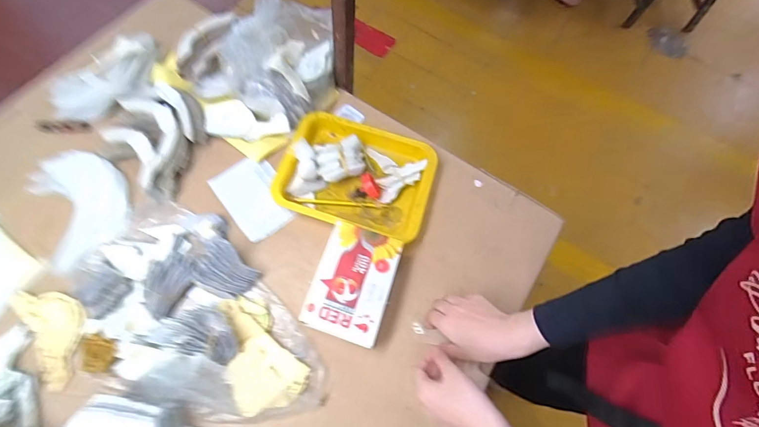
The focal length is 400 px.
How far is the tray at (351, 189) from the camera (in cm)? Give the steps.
Opposite edges: (281, 157), (429, 202)
Actual span ≈ 27.2 cm
Apparent span = √((429 − 281)² + (202 − 157)²) = 155 px
Depth = focal length × actual span / apparent span = 400 × 27.2 / 155 = 70.2 cm
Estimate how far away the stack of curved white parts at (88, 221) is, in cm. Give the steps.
Opposite edges: (48, 159), (77, 268)
Actual span ≈ 19.6 cm
Apparent span = √((77 − 48)² + (268 − 159)²) = 113 px
Depth = focal length × actual span / apparent span = 400 × 19.6 / 113 = 69.4 cm
